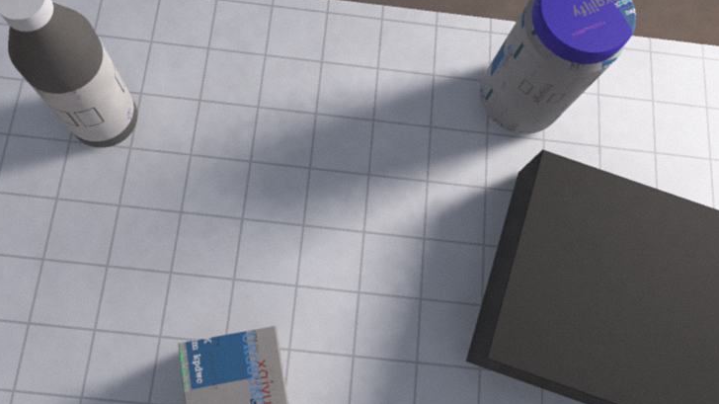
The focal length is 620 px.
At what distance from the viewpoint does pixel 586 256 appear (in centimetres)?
48.2

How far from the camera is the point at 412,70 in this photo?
0.577m

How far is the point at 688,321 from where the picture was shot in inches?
18.74

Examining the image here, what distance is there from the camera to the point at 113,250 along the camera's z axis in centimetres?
50.3

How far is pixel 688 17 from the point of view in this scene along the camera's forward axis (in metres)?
1.123

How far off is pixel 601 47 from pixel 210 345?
34.6 centimetres

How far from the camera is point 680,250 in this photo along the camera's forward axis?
0.492 m

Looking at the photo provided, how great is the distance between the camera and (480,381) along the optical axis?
50.4cm

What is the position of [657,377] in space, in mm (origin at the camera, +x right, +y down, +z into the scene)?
(217, 128, 461)

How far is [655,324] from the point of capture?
473 millimetres

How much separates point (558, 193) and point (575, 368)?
13.4 cm

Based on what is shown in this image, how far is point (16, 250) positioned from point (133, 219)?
0.095 meters

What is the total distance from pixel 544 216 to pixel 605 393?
0.445ft

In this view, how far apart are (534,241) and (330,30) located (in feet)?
0.878

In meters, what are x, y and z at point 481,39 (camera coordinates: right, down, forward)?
(0.114, -0.153, 0.594)

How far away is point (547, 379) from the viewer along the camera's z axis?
0.453m

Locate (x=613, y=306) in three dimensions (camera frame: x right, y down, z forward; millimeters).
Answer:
(190, 78, 473)
